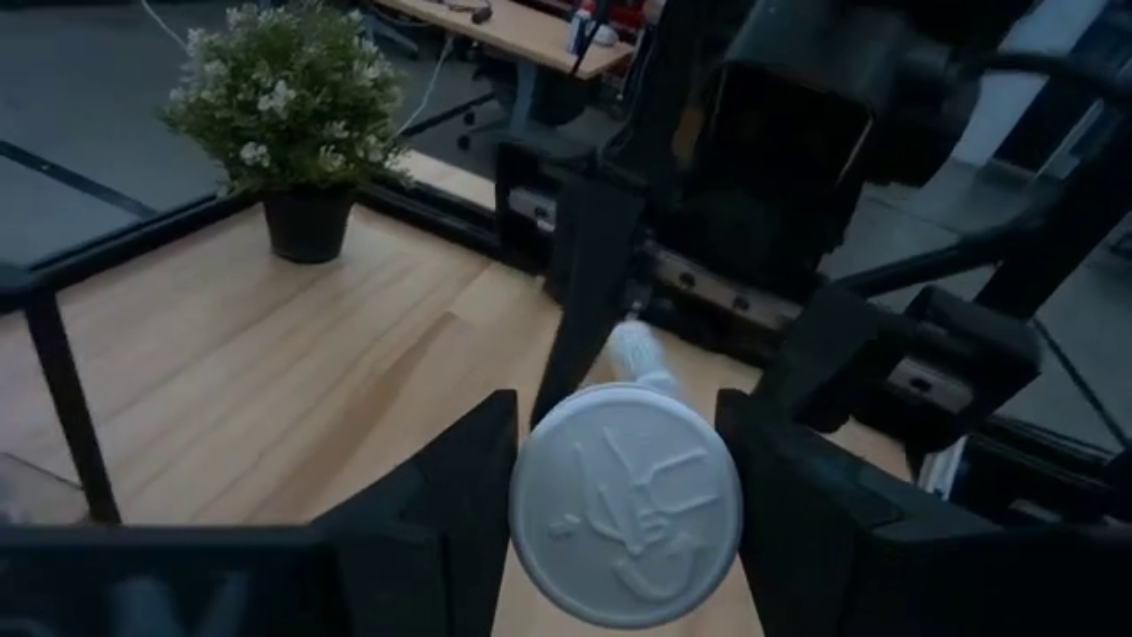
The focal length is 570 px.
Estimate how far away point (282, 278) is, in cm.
53.0
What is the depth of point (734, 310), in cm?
19.8
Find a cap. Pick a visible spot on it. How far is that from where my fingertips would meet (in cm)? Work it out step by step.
Where the fingertips would meet: pixel (622, 424), depth: about 11.0 cm
Cap: pixel (623, 505), depth: about 8.9 cm
Ahead = object depth - fingertip depth = 8.9 - 11.0 = -2.1 cm
Right of the fingertips: about -0.2 cm
Down from the fingertips: about 0.9 cm
Straight-line distance = sqrt(ahead^2 + right^2 + down^2) = sqrt((-2.1)^2 + (-0.2)^2 + 0.9^2) = 2.3 cm
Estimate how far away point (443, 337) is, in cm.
52.7
